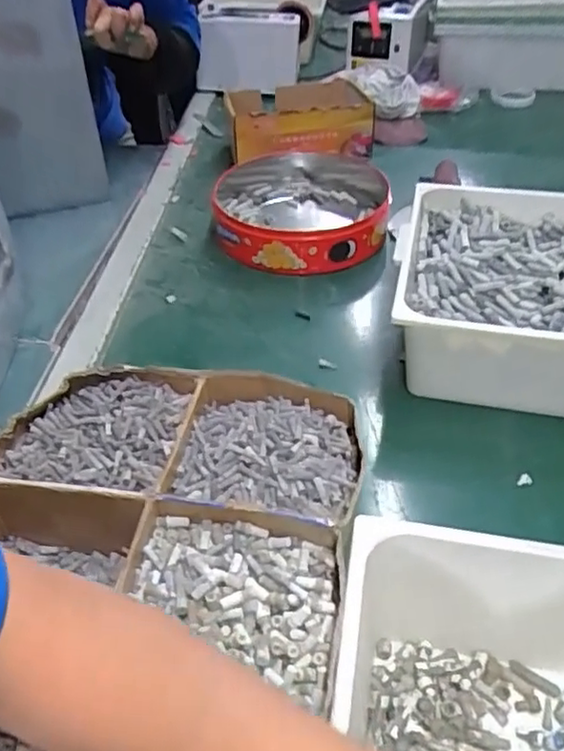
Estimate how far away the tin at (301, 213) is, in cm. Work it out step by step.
Opposite edges: (211, 213), (389, 213)
Actual size ~ 26.3 cm
Size in the image = 389 - 211 = 178 px
Focal length ~ 640 px
Depth = focal length * actual size / size in the image = 640 * 26.3 / 178 = 94.6 cm
